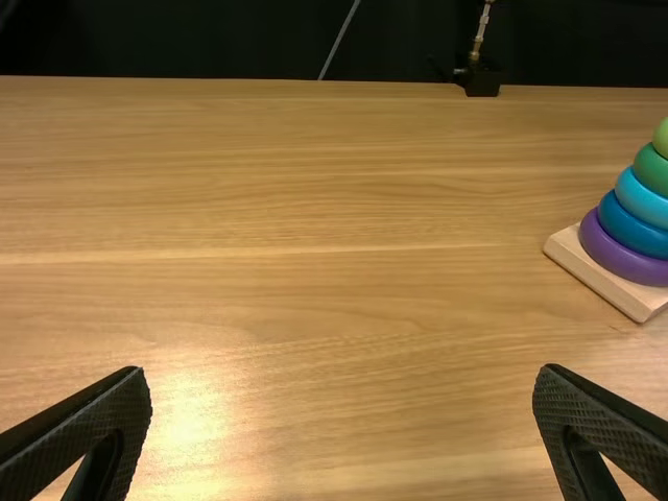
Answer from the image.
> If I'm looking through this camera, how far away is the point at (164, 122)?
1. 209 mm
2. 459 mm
2. 459 mm
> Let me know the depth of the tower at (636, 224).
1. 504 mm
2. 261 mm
2. 261 mm
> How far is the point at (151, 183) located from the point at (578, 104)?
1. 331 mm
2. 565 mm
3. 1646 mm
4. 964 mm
2. 565 mm
